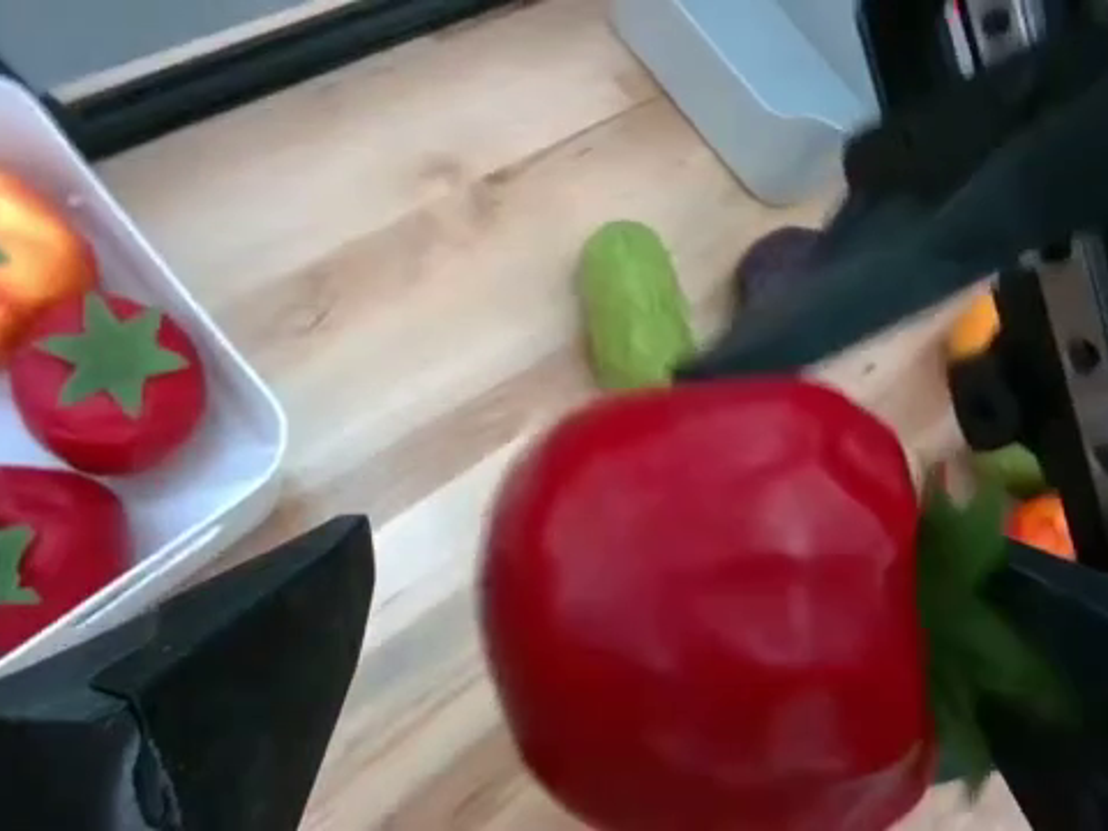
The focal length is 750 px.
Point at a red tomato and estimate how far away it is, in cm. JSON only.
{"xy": [716, 605], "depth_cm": 7.5}
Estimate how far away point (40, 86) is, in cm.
35.3
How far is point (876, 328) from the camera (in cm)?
10.6
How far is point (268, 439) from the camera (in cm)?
31.7
